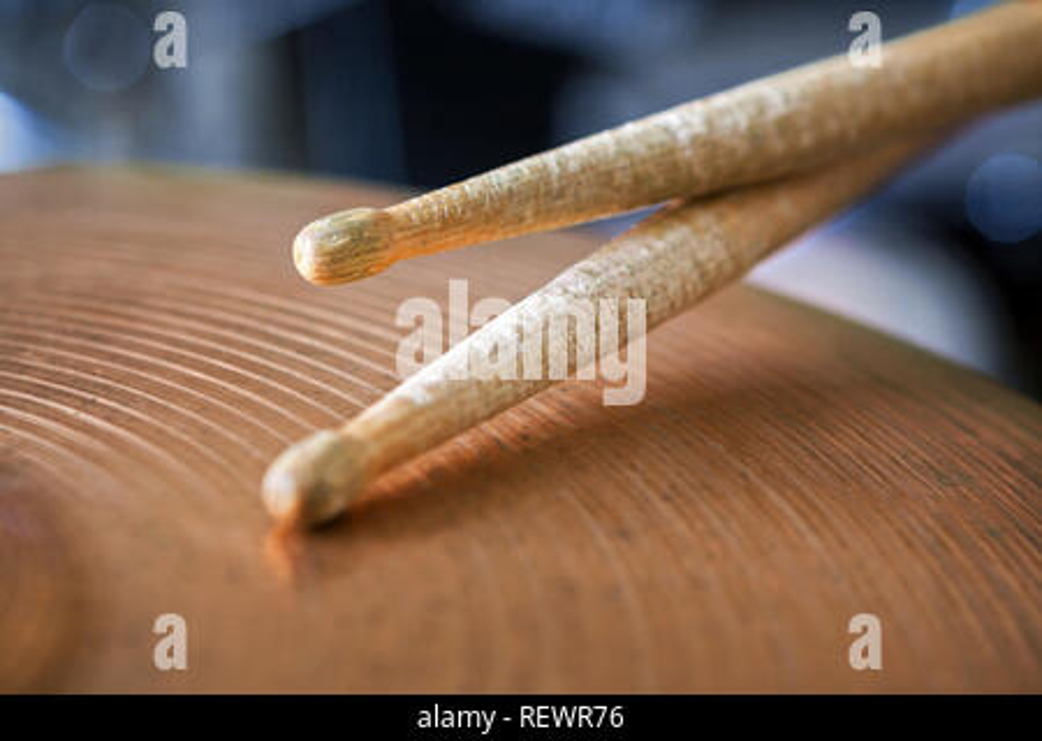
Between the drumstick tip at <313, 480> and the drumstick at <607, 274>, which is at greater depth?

The drumstick

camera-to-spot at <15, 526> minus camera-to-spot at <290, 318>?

-58 millimeters

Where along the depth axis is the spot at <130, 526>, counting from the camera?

190 millimeters

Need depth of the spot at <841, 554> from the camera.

198 millimeters

